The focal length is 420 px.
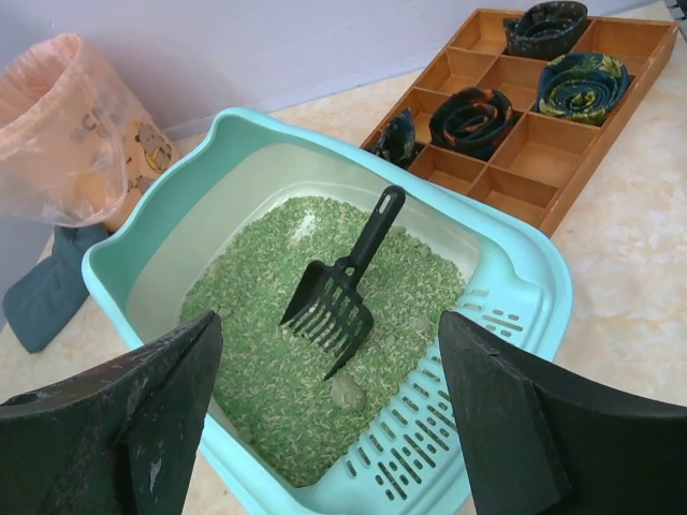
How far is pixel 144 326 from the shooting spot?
51.0 centimetres

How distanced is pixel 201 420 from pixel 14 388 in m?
0.739

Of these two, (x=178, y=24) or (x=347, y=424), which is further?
(x=178, y=24)

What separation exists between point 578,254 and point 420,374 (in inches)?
8.90

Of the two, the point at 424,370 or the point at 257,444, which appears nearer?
the point at 424,370

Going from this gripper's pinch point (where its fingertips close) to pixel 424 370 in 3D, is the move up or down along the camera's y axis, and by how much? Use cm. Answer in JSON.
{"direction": "down", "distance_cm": 6.7}

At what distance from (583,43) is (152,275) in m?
0.615

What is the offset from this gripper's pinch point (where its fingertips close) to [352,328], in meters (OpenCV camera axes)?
(0.014, 0.052, 0.300)

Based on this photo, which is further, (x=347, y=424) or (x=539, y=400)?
(x=347, y=424)

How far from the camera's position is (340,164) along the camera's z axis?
51.6 cm

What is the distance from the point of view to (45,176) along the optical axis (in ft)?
1.953

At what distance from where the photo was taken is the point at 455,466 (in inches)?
11.21

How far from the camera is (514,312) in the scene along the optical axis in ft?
1.040

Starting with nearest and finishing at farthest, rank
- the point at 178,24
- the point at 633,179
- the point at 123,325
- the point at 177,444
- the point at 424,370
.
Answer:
1. the point at 177,444
2. the point at 424,370
3. the point at 123,325
4. the point at 633,179
5. the point at 178,24

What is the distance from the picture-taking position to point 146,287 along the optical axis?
0.531 meters

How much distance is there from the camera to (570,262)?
1.400 feet

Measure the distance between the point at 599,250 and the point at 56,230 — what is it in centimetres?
80.1

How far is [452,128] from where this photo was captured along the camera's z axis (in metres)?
0.501

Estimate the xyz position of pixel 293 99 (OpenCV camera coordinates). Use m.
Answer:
(-0.091, -0.296, 0.768)

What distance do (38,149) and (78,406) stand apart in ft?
2.118

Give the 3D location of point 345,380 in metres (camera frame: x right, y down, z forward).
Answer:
(0.002, 0.120, 0.422)

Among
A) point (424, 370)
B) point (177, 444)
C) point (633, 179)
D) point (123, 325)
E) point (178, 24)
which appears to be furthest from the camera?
point (178, 24)

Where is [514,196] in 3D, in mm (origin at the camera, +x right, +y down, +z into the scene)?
(197, -74, 482)

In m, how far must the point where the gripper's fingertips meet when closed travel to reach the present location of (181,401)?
0.058

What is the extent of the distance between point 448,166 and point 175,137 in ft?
1.955

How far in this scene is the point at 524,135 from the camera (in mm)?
499

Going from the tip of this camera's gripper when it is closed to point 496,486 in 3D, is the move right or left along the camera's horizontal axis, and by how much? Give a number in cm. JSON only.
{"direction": "right", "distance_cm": 3.9}
